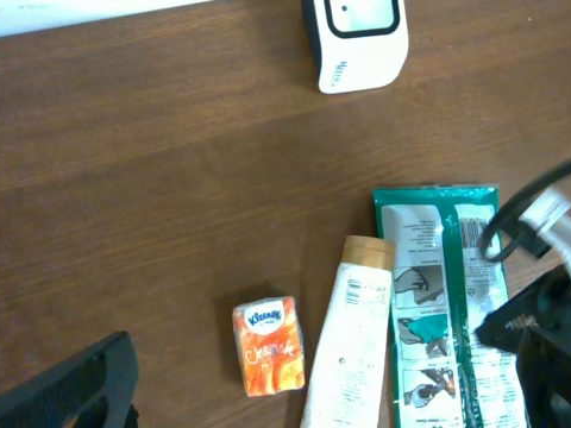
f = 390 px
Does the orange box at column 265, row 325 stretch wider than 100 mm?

No.

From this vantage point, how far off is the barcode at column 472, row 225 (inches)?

15.7

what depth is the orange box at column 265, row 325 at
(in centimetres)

33.4

